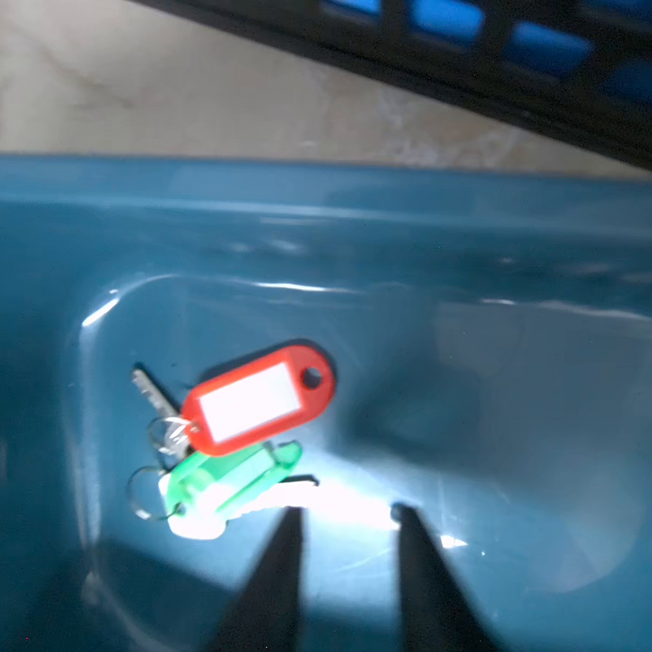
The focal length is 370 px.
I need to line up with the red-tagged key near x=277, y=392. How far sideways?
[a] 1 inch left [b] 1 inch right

a

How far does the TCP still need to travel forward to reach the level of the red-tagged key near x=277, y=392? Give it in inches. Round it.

1 inch

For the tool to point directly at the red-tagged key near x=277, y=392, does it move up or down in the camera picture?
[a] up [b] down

a

